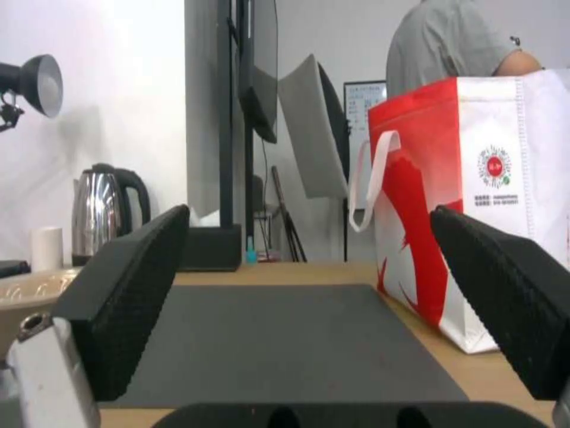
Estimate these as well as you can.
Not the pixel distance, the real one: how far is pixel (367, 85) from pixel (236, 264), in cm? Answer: About 225.0 centimetres.
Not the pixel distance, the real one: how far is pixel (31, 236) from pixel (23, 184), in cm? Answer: About 29.1 centimetres.
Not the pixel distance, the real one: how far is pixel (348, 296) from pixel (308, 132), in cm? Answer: About 140.8 centimetres.
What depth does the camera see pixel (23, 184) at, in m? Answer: About 0.932 metres.
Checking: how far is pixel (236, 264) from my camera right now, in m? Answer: About 0.841 metres.
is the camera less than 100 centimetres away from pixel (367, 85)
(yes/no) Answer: No.
